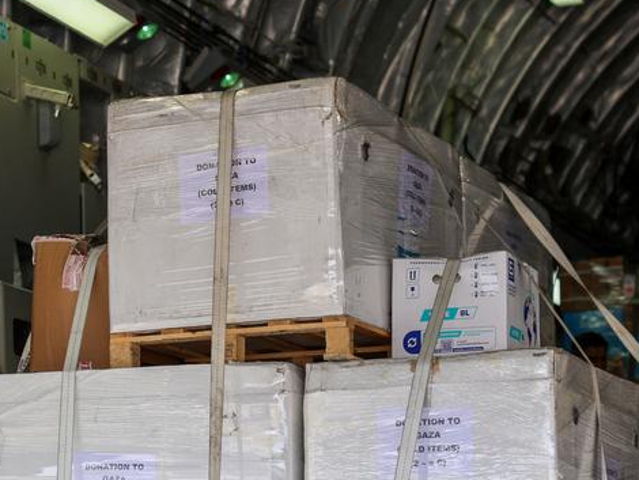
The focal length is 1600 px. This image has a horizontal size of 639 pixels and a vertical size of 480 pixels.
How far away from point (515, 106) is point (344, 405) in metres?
8.02

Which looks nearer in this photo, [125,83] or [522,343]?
[522,343]

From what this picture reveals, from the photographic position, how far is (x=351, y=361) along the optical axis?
5062 millimetres

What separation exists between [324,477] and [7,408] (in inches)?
44.6

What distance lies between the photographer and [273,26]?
10108mm

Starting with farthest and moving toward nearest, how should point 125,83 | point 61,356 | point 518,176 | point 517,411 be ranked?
point 518,176, point 125,83, point 61,356, point 517,411

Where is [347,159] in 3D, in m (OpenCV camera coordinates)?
(0.09, -0.26, 5.28)

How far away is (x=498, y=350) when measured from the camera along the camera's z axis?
502cm

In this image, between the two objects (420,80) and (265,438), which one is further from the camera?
(420,80)

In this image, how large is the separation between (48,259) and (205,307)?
895mm

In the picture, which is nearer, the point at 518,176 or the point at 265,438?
the point at 265,438

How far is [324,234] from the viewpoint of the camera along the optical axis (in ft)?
17.0

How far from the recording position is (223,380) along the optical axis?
5.08 meters

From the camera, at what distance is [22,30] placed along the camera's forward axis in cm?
849

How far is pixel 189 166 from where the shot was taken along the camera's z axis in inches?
214

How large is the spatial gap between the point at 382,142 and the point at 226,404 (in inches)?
43.7

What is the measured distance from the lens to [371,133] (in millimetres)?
5466

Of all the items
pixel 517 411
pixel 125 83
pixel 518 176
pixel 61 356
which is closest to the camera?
pixel 517 411

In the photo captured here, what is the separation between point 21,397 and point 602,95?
939 cm

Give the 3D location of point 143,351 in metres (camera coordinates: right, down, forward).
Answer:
(-0.63, 0.40, 5.76)

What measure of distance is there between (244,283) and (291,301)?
0.61 ft

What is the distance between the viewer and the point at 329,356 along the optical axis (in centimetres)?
512

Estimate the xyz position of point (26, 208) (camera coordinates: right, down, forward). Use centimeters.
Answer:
(-152, -16, 828)
